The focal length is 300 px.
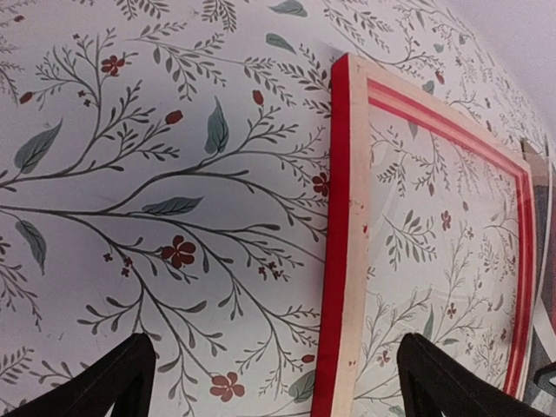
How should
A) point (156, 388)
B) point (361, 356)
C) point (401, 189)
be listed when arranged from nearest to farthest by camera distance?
1. point (156, 388)
2. point (361, 356)
3. point (401, 189)

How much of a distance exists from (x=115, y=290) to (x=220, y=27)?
16.0 centimetres

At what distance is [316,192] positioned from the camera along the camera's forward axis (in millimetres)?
171

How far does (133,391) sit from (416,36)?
1.156 ft

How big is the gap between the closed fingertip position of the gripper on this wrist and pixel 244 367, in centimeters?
5.9

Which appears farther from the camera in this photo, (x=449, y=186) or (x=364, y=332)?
(x=449, y=186)

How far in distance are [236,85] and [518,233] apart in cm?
37.9

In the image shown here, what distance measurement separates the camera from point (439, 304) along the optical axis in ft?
0.679

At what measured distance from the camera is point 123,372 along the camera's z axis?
7.2 cm

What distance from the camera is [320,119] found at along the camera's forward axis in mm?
179

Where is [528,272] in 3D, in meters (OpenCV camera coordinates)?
(0.333, 0.089, 0.284)

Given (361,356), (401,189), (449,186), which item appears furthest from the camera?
(449,186)

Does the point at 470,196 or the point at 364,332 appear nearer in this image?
the point at 364,332

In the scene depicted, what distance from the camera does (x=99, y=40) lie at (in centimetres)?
12.9

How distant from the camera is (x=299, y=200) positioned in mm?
165

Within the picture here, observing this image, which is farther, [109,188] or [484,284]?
[484,284]

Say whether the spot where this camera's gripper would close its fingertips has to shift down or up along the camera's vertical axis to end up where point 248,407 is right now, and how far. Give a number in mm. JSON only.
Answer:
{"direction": "down", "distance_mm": 60}

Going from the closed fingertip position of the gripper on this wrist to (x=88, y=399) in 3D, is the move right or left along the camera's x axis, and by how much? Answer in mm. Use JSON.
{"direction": "left", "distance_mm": 47}

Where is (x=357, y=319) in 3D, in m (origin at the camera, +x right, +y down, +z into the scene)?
(0.045, 0.063, 0.151)

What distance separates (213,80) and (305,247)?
10.7 cm

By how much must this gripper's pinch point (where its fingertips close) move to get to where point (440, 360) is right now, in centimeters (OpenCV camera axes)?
(4.8, -0.6, -2.4)

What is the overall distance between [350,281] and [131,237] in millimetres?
113

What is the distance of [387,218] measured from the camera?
192 millimetres

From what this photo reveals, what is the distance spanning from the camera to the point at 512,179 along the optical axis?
0.303m

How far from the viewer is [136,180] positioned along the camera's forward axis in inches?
5.17

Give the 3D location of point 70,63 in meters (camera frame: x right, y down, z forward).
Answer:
(-0.110, -0.076, 0.121)
